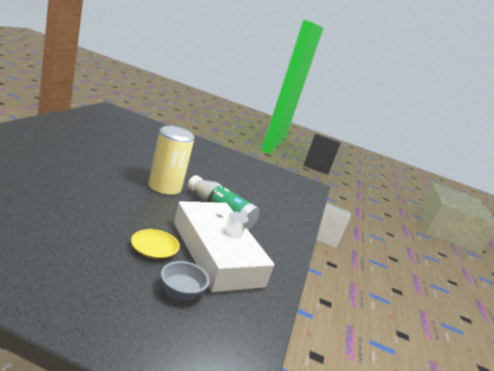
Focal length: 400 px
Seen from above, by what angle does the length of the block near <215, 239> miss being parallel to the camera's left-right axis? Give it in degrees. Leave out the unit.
63

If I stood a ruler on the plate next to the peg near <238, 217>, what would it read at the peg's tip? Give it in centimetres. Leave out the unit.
2.9

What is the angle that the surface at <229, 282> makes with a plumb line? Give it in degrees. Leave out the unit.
0

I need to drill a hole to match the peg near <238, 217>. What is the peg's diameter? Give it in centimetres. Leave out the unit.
3.3

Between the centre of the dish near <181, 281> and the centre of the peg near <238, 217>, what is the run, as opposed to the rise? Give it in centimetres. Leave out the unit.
12.5

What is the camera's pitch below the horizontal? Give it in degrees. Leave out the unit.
22

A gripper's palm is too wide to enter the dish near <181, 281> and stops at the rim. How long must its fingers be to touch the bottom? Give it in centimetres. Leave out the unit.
1.6

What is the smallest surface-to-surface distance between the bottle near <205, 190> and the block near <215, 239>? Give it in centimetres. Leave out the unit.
0.8

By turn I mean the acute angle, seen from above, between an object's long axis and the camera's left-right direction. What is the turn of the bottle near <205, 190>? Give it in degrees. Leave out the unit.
38

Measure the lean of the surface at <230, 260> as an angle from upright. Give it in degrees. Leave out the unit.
90

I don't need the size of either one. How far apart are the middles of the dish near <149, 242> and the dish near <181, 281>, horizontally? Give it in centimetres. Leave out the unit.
9.5

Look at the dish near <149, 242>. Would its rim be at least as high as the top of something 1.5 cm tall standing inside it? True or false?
False

